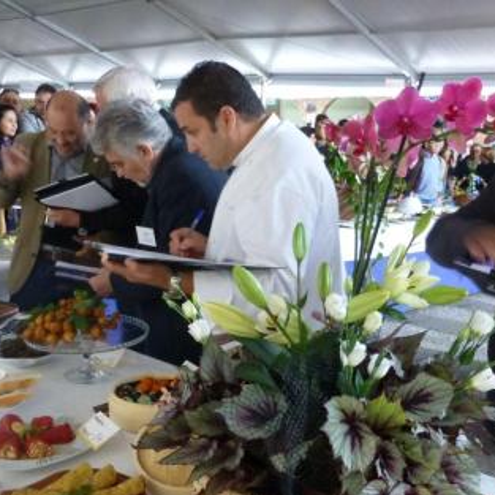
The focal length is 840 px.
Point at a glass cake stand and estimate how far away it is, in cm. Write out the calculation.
Pixel: (97, 347)
Edge pixels: (34, 348), (149, 328)
Apparent span = sqrt((149 - 34)**2 + (348 - 328)**2) = 117 px
Real span ~ 30.7 cm
Depth = focal length * real span / apparent span = 840 * 30.7 / 117 = 220.4 cm
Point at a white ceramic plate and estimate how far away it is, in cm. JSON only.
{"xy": [21, 464], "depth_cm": 167.6}
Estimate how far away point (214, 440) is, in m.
1.259
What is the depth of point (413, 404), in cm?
119.7
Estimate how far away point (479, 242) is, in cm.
189.4
